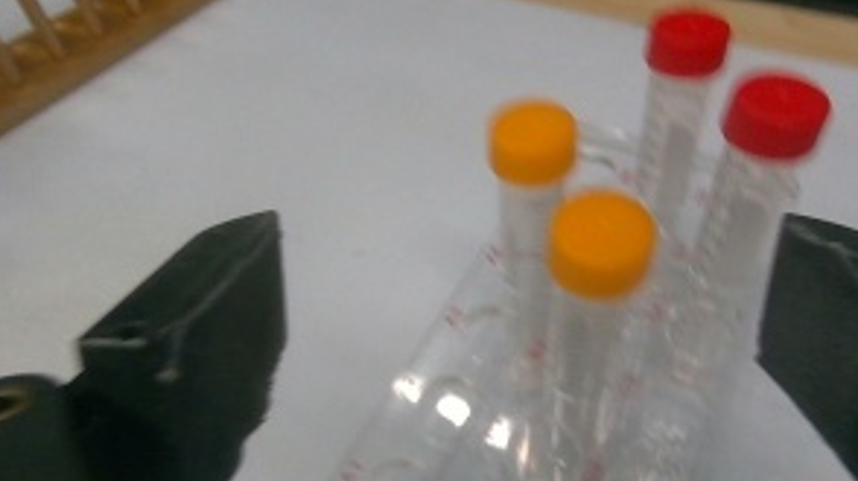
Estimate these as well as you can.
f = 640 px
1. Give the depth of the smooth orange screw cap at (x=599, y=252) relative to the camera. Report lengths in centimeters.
Approximately 11.8cm.
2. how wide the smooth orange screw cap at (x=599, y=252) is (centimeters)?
Approximately 1.9cm.
